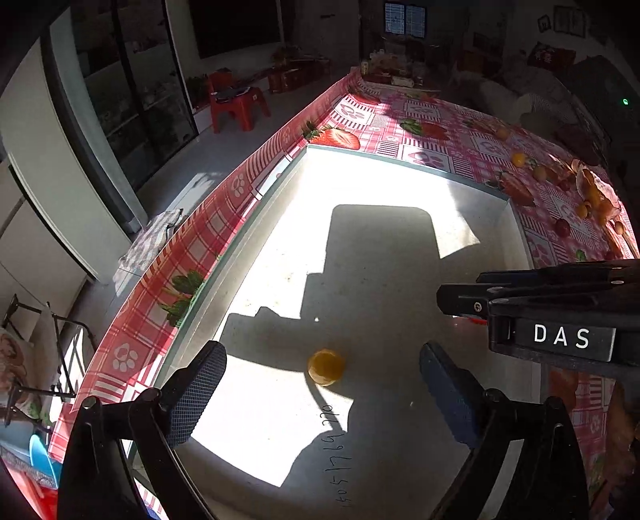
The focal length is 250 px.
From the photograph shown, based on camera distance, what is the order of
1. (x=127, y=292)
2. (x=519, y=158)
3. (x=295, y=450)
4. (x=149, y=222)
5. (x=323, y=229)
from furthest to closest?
1. (x=149, y=222)
2. (x=127, y=292)
3. (x=519, y=158)
4. (x=323, y=229)
5. (x=295, y=450)

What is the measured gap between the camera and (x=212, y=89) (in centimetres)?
140.4

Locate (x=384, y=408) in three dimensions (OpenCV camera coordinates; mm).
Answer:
(34, 74, 118)

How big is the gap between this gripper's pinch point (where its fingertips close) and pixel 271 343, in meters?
0.033

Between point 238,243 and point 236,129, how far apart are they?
81.56 inches

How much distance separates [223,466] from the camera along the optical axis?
9.8cm

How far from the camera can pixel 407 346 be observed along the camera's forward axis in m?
0.138

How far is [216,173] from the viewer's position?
130.6cm

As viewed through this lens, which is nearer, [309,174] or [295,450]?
[295,450]

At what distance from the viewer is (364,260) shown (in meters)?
0.175

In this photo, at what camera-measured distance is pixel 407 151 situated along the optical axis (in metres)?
0.282

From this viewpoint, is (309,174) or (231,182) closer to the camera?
(231,182)

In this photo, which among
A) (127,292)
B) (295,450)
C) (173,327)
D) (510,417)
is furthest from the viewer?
(127,292)

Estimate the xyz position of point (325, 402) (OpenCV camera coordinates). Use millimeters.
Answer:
(2, 70, 122)

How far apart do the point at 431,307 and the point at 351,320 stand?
54mm

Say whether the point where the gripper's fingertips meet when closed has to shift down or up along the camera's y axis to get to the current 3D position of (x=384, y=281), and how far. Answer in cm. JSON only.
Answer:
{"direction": "up", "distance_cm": 2.9}

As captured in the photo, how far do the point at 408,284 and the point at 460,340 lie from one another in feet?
0.174

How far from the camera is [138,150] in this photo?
113.8 centimetres

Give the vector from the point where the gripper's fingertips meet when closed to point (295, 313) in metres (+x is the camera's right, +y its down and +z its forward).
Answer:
(-0.017, -0.010, 0.022)

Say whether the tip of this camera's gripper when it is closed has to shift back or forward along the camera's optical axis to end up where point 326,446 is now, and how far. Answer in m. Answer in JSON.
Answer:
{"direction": "back", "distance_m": 0.023}

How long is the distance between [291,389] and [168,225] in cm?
124.8

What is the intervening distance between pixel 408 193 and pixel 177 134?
194.4 centimetres

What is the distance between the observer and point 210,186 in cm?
123.0

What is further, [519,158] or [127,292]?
[127,292]

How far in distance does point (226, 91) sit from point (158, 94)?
565 millimetres

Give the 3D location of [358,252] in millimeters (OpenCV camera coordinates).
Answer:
(26, -16, 180)

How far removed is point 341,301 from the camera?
6.19 inches
